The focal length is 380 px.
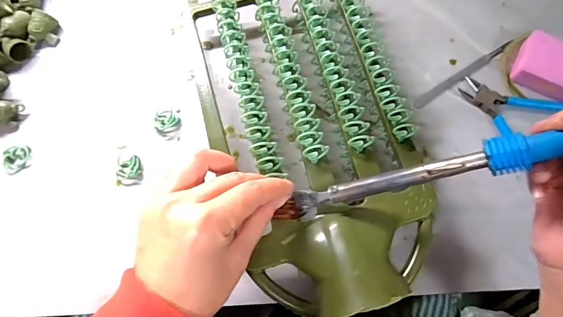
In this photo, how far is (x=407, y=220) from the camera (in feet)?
1.036

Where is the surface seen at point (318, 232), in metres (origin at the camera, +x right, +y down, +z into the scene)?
(0.031, 0.060, 0.313)

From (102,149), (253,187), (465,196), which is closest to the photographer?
(253,187)

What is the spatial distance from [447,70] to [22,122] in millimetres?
459

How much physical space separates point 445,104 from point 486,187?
3.86 inches

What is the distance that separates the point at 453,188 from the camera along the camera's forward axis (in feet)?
1.207

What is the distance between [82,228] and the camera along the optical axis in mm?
382

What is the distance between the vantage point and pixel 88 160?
39.8 cm

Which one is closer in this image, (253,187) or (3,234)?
(253,187)

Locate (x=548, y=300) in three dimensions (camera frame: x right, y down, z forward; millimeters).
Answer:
(190, 101, 262)

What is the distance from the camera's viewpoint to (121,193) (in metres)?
0.386

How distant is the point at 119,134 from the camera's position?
0.405 meters

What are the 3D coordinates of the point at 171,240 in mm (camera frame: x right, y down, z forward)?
(-66, 50, 240)

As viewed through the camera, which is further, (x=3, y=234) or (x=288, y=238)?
(x=3, y=234)

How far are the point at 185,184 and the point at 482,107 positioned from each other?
0.311 metres

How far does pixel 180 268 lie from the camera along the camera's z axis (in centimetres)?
24.1

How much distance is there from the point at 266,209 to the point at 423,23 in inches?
11.90

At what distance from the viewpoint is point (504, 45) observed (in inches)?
15.93

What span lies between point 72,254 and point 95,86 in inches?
6.97

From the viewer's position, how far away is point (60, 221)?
38.4cm

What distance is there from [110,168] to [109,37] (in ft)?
0.526

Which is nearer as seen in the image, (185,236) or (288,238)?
(185,236)

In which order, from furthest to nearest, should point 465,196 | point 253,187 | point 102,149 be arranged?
point 102,149 → point 465,196 → point 253,187
